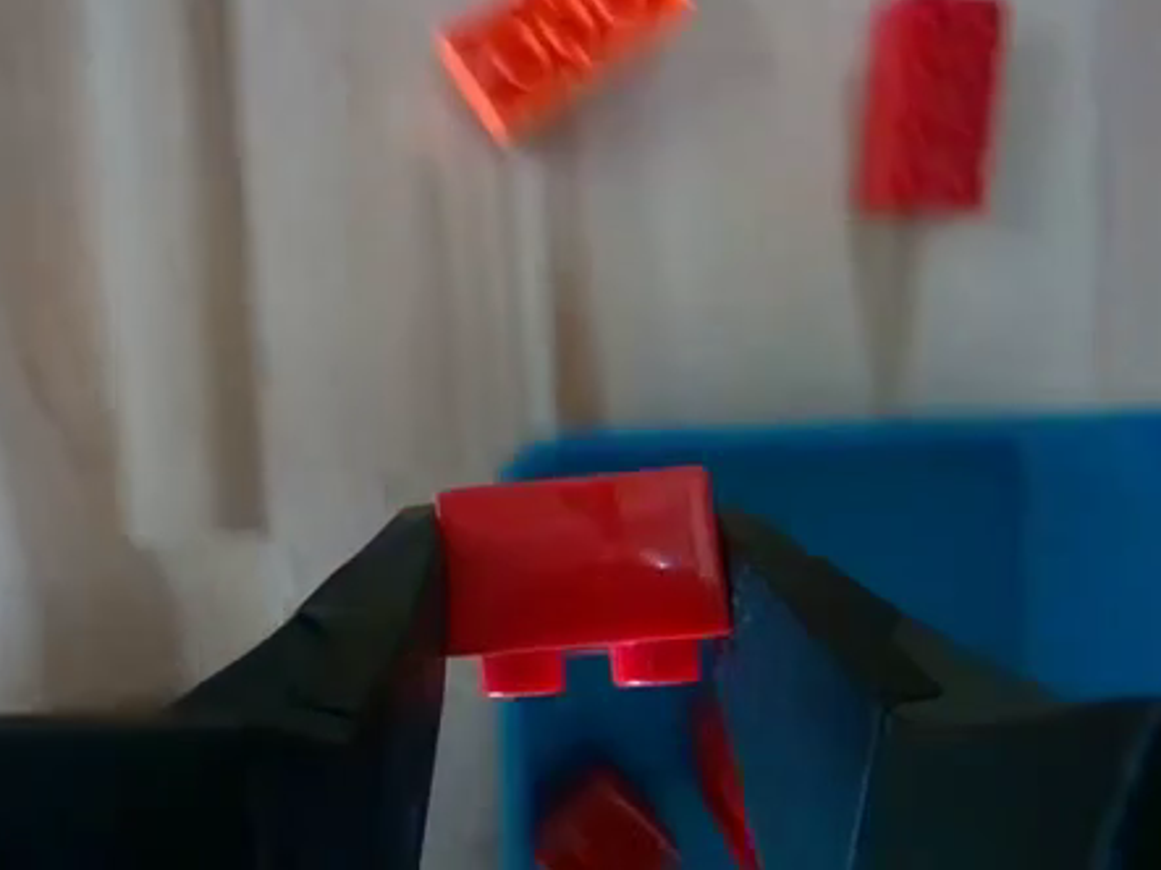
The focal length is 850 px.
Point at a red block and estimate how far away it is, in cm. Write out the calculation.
Position in the image: (585, 569)
Opposite edges: (576, 478), (590, 650)
Apparent size = √((590 - 576)² + (650 - 478)²) = 173 px
Physical size ≈ 1.9 cm
Distance from the camera = focal length × physical size / apparent size = 850 × 1.9 / 173 = 9.3 cm
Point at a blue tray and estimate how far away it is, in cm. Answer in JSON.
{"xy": [1044, 556], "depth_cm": 27.0}
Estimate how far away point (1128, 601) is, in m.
0.239
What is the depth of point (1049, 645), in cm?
27.0
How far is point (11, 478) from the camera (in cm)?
25.5
